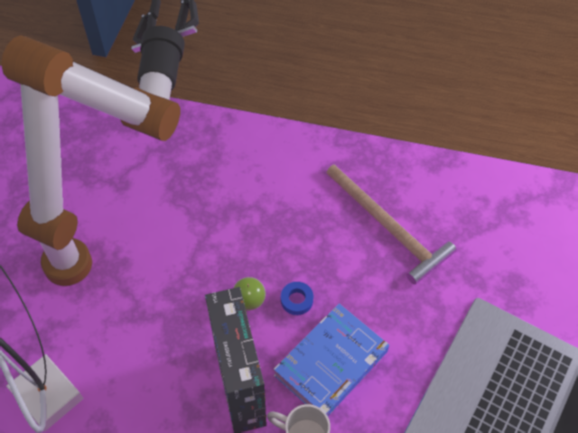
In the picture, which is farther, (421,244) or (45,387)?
(421,244)

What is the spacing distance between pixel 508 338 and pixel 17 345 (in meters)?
0.89

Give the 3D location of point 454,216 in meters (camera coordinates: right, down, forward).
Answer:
(0.335, 0.001, 1.525)

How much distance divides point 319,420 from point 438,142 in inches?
53.01

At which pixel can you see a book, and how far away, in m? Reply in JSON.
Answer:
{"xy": [331, 360], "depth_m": 1.324}

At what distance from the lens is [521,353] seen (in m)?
1.36

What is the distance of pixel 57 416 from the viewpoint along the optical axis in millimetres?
1283

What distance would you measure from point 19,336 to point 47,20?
1.65 m

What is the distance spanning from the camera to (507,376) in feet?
4.37

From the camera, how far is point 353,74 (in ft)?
8.41

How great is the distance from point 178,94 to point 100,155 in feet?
3.12

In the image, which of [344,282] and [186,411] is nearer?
[186,411]

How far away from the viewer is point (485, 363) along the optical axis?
4.415ft

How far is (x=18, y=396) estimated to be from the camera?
118.0cm

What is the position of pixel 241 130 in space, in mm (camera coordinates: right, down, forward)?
(-103, -187, 1640)

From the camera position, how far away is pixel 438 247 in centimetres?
148.6

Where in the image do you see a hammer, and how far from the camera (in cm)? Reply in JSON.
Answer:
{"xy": [396, 229], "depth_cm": 148.0}

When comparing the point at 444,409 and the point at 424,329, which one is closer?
the point at 444,409

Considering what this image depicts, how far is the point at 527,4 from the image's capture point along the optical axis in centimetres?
275.5
